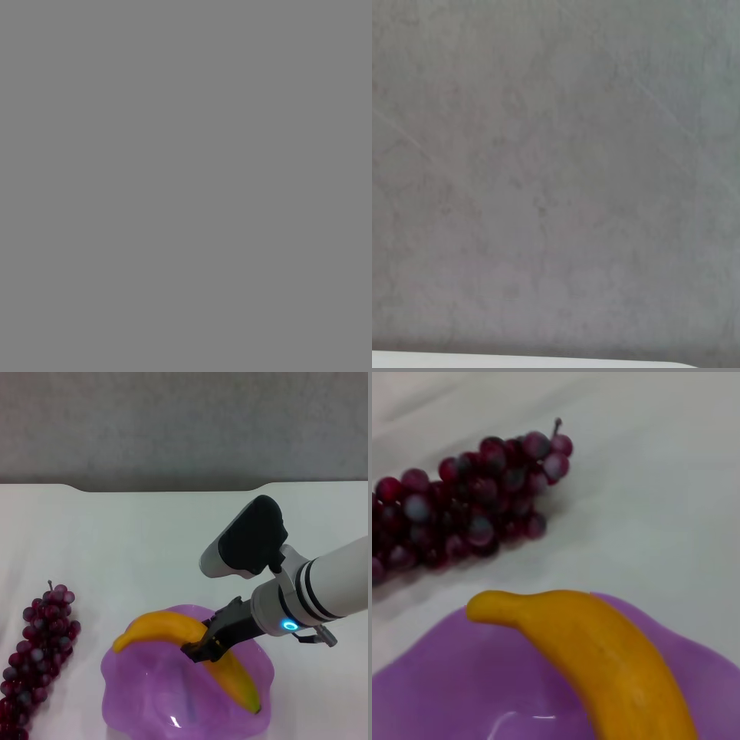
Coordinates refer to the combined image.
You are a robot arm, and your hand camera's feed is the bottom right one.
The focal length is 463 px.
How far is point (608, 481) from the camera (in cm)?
35.4
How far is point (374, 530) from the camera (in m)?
0.291
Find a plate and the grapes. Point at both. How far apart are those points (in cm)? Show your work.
Plate: at (433, 679), depth ≈ 23.9 cm
Grapes: at (442, 525), depth ≈ 29.9 cm
Offset across the image ≈ 8.3 cm
Depth offset = 29.9 - 23.9 = 6.0 cm
Straight-line distance = sqrt(offset across the image^2 + depth offset^2) = sqrt(8.3^2 + 6.0^2) = 10.2 cm
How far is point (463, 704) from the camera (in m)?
0.246
